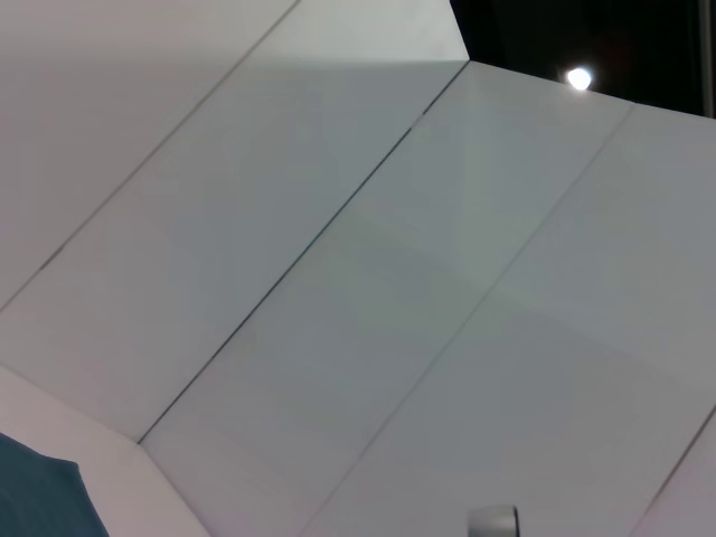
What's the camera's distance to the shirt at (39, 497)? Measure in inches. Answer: 28.2
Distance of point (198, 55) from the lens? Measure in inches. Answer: 40.9
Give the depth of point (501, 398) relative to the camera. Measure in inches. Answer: 40.2
